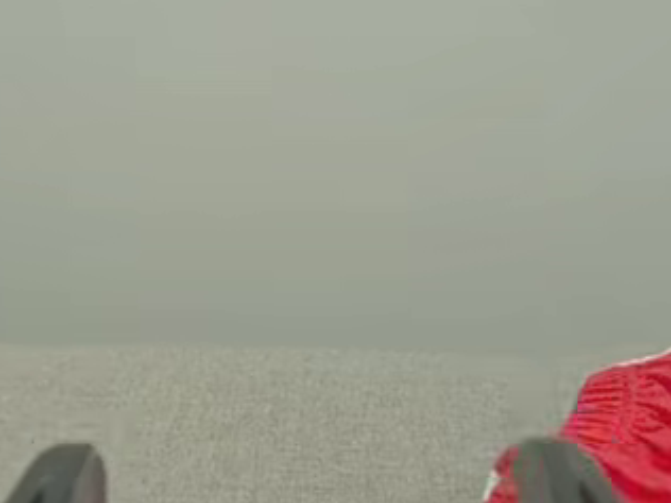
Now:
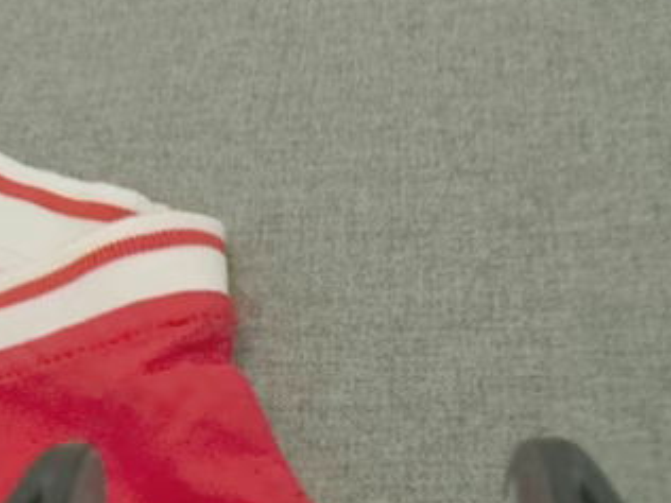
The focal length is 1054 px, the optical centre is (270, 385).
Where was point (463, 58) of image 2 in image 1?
out of view
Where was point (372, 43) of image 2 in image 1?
out of view
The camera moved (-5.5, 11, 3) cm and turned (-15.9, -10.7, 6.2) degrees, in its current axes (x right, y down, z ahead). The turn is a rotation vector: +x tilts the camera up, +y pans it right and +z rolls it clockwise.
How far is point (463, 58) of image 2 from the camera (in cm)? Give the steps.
Match in image 1: out of view, so can't triangulate
Depth by eye ~ 19.9 cm
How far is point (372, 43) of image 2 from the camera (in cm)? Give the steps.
Match in image 1: out of view, so can't triangulate
Depth by eye ~ 20.7 cm
